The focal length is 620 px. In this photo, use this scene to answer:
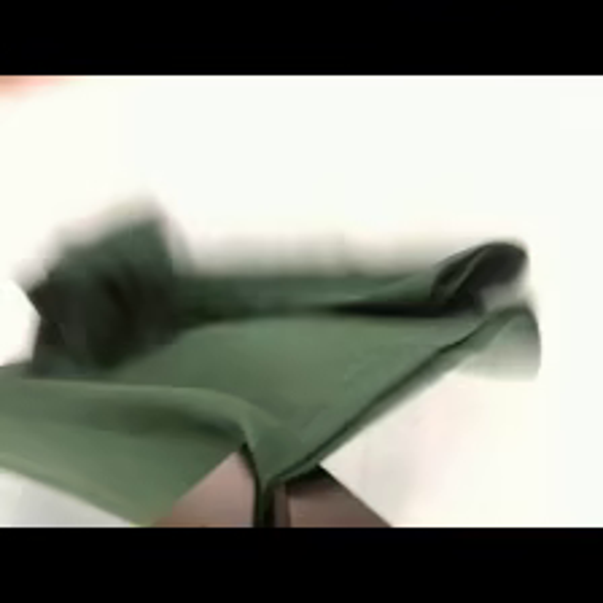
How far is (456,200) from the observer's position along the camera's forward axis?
0.421 meters

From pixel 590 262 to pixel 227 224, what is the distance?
0.910 ft

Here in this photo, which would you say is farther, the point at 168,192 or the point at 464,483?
the point at 168,192

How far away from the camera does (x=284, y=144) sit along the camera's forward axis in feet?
1.642

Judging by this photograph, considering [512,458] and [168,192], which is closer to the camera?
[512,458]

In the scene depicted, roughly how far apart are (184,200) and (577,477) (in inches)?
14.83

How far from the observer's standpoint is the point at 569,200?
0.383 metres

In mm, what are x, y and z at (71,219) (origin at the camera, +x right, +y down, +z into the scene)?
(-193, -117, 624)

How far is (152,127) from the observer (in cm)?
58.1

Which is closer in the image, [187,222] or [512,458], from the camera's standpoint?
[512,458]

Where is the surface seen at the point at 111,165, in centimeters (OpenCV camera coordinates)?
(-14.7, -16.6, 60.6)

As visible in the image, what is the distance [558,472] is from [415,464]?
89 millimetres

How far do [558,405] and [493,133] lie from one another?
0.182m

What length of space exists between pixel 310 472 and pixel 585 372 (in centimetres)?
27.9

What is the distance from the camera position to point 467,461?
1.345 ft

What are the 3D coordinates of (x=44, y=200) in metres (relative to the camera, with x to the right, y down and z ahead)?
(-0.228, -0.141, 0.649)

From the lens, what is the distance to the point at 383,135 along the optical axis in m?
0.453

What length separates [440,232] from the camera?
1.396 ft

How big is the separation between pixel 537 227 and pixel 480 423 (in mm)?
131

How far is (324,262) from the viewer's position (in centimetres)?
47.1

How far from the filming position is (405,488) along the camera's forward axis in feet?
1.415
